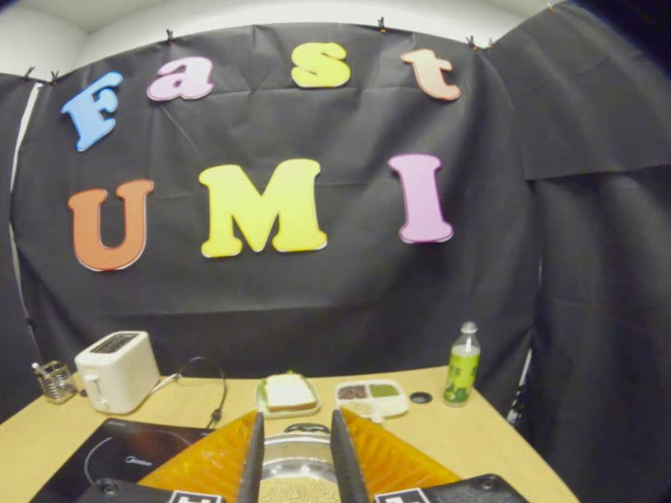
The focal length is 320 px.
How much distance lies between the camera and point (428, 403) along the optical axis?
60.0 cm

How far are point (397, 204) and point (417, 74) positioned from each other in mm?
612

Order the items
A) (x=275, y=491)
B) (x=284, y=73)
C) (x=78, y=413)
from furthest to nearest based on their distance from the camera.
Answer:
(x=284, y=73), (x=78, y=413), (x=275, y=491)

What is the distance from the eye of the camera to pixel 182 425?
1.566 feet

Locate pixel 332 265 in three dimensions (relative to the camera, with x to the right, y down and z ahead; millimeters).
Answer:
(-9, 47, 901)

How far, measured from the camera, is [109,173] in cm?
74.5

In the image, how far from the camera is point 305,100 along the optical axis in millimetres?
912

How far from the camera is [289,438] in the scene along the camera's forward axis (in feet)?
1.316

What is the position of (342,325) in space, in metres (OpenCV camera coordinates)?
(0.024, 0.246, 0.894)

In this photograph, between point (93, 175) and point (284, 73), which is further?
point (284, 73)

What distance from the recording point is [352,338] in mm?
899

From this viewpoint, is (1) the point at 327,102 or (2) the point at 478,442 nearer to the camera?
(2) the point at 478,442

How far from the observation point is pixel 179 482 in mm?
57

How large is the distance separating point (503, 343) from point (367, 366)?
1.647 feet

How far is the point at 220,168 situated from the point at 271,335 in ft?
1.959

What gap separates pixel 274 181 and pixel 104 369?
2.402 feet

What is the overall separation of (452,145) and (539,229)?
42.6cm

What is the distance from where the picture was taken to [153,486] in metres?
0.052

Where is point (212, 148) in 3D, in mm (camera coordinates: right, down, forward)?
(-368, -379, 871)

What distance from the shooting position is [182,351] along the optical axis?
805mm

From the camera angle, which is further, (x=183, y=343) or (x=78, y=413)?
(x=183, y=343)

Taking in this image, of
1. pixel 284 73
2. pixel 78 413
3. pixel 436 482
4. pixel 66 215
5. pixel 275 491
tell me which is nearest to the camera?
pixel 436 482

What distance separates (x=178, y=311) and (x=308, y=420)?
52.3 cm
